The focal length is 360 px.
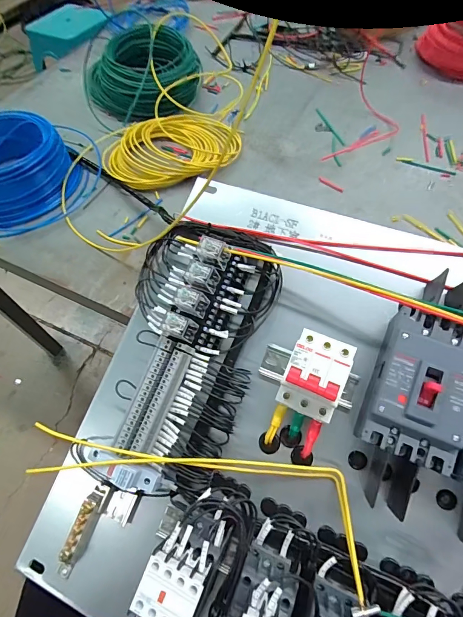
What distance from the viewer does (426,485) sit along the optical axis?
1.150 ft

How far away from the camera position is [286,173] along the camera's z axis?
1.944 ft

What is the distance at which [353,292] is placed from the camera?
39.7cm

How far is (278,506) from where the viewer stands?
367 mm

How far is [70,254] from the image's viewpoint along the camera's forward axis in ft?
1.72

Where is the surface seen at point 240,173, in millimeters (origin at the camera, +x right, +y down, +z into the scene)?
(14, -220, 588)

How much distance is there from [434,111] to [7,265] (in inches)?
30.43

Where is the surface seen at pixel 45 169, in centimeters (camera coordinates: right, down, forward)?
(-29.6, -22.1, 57.2)

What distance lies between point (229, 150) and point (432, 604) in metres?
0.64

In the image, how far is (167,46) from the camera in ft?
2.25

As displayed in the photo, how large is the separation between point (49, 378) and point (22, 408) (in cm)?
11.0

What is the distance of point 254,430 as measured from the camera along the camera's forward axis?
0.40 metres

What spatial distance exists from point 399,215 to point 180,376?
0.40 m

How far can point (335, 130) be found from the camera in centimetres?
65.5

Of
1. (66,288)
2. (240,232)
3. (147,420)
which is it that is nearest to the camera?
(147,420)

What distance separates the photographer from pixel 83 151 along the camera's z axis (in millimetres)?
636

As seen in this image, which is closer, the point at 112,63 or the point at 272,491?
the point at 272,491

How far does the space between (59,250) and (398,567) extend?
0.56 metres

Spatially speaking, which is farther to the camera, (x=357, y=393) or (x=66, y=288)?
(x=66, y=288)

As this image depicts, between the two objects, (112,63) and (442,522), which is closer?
(442,522)

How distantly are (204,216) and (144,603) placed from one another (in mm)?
386

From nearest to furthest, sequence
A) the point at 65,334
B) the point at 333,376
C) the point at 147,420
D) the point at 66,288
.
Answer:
1. the point at 333,376
2. the point at 147,420
3. the point at 66,288
4. the point at 65,334

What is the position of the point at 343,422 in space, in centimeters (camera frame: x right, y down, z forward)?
(11.8, 12.0, 38.0)
